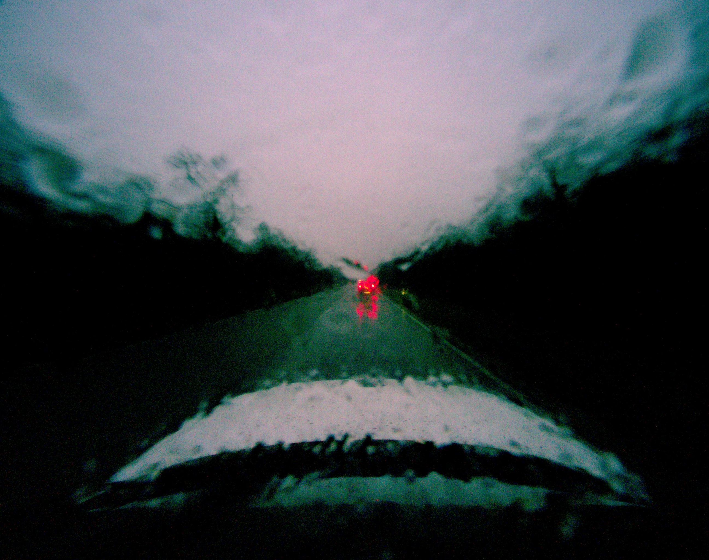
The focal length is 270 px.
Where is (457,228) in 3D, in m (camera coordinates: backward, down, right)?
(-17.79, -3.30, 6.58)

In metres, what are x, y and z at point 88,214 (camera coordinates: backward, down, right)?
(-11.33, -2.71, -11.56)

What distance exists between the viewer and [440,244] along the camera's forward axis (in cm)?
2470

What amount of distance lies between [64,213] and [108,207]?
2629mm

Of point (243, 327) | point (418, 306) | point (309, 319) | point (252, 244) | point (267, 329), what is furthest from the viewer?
point (252, 244)

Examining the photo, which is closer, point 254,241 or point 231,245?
point 231,245

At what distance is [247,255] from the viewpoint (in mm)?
26962

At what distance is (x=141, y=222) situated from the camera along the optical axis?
13.6 meters

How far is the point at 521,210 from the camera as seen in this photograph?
486 inches

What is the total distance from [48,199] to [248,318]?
7697mm

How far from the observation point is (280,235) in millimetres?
36021

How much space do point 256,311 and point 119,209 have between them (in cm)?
762

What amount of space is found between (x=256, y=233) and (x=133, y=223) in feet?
74.2

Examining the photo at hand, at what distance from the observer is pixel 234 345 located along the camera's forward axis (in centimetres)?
639

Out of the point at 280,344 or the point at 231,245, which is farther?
the point at 231,245

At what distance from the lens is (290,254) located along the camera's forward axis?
37.9 m

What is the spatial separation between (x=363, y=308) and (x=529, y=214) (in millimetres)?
14034

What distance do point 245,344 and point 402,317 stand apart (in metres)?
13.7

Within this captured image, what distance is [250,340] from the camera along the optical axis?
276 inches

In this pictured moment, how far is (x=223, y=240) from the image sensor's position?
837 inches

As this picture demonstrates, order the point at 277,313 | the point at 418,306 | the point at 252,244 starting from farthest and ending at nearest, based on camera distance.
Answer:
the point at 252,244 → the point at 418,306 → the point at 277,313

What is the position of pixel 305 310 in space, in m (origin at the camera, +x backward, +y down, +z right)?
(-14.00, 1.69, -2.85)

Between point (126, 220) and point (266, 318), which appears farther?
point (126, 220)
